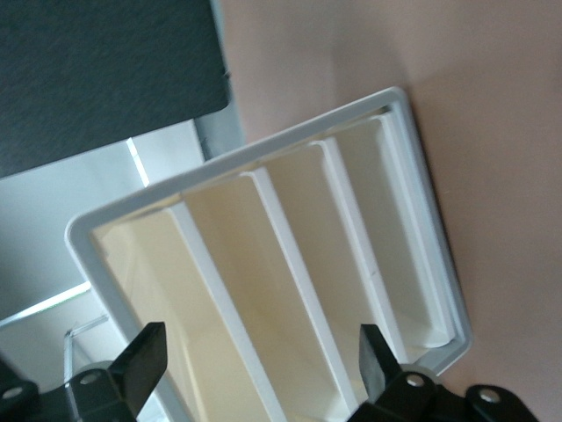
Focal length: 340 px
Is the spot at [526, 36] nearer to the point the photo was taken from than the spot at [513, 301]?
Options: Yes | No
Answer: Yes
Between the spot at [293, 244] and the spot at [300, 118], which is nearer the lens?
Options: the spot at [300, 118] | the spot at [293, 244]
Answer: the spot at [293, 244]
distance the spot at [437, 30] and the spot at [526, 36]
Options: 3 cm | 11 cm | 7 cm | 4 cm
Answer: 7 cm
Which is farther from the spot the photo was taken from, the spot at [437, 30] or the spot at [149, 381]?
Options: the spot at [149, 381] | the spot at [437, 30]
Answer: the spot at [437, 30]
Roughly how far is the spot at [513, 301] from the spot at [300, 118] in the actual scene?
Options: 35 cm | 51 cm
Answer: 35 cm
Distance of the spot at [414, 76] from the lens?
Options: 30 cm | 65 cm | 14 cm
Answer: 30 cm
